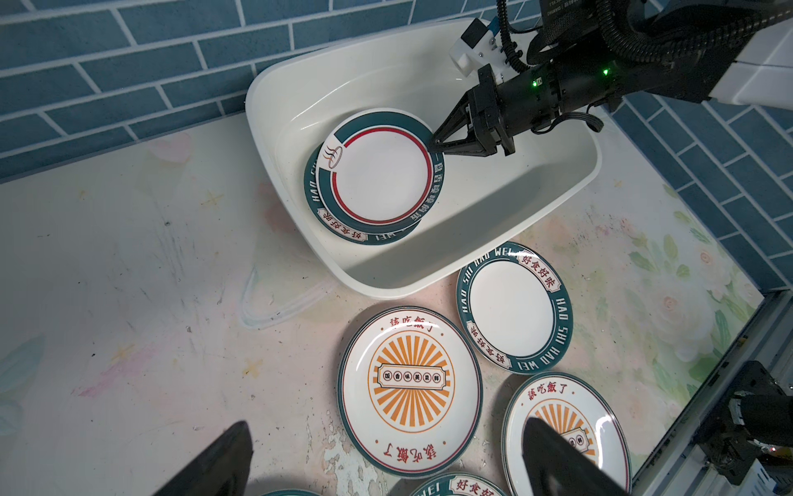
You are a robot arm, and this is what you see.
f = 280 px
Prompt: left or right of the gripper, the ringed plate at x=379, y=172?
a) left
b) right
Response: a

Prompt: According to the camera on the gripper, do we move up or down to point at the ringed plate?
a) up
b) down
Response: a

